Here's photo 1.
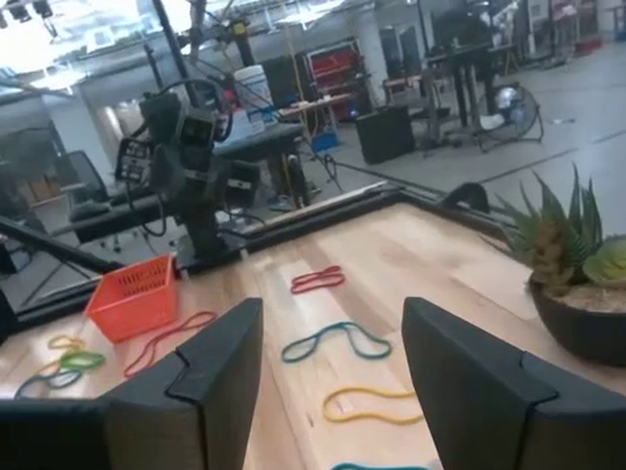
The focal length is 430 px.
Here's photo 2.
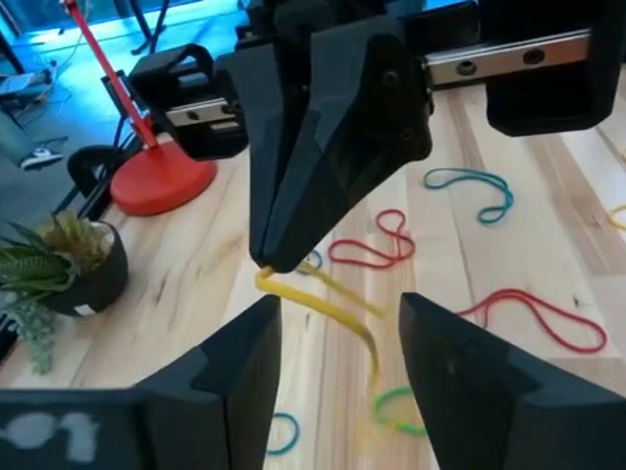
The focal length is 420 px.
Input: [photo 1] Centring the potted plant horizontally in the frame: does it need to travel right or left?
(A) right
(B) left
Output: (B) left
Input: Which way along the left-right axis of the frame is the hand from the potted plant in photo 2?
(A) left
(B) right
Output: (B) right
